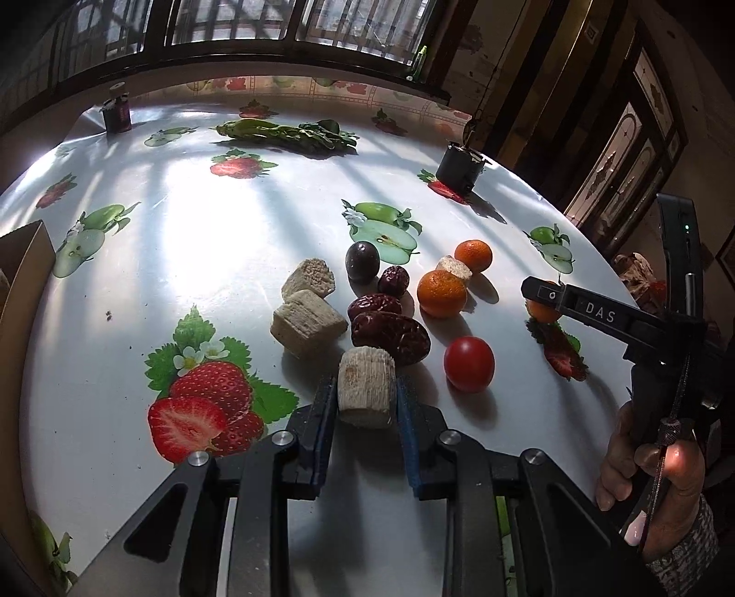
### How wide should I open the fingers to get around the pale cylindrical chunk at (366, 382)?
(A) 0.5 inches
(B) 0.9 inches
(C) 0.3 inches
B

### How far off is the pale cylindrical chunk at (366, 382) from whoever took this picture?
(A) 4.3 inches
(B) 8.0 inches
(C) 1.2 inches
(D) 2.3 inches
A

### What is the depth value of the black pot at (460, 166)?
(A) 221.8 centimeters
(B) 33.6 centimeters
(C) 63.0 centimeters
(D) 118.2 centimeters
B

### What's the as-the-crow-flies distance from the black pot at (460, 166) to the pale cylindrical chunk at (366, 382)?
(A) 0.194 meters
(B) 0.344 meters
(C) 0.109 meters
B

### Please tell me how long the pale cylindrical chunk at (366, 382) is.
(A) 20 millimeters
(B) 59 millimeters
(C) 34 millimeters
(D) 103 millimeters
C

